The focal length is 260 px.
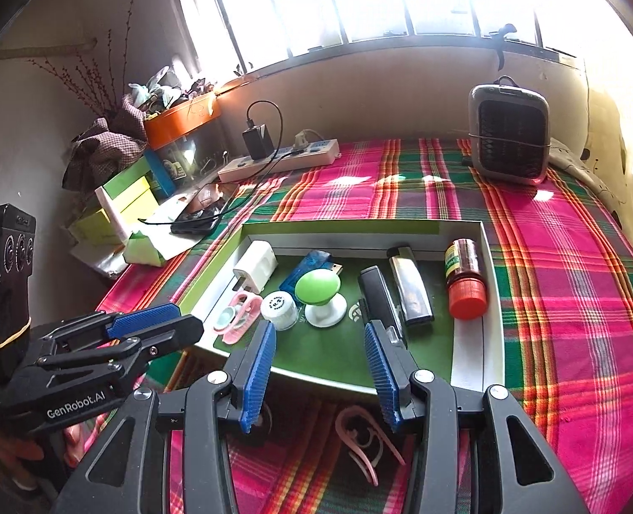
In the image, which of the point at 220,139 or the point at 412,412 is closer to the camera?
the point at 412,412

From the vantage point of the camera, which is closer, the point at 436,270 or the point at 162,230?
the point at 436,270

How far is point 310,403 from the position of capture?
151 millimetres

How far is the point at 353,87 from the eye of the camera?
18.17 inches

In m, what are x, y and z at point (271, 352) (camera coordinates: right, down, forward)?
(-0.020, 0.041, 0.106)

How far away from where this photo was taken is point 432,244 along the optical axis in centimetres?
21.1

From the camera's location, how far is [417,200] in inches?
11.43

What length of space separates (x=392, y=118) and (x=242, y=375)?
546 mm

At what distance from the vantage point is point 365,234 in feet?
0.758

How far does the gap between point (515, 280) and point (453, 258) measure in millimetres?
71

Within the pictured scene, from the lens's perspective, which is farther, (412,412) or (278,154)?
(278,154)

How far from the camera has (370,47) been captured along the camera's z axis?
390mm

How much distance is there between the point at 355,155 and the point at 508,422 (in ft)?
1.531

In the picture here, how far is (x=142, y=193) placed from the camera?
1.681ft

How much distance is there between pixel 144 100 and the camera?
48.5 centimetres

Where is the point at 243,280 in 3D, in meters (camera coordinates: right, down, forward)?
(-0.064, 0.021, 0.222)

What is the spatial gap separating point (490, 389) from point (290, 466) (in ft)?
0.414
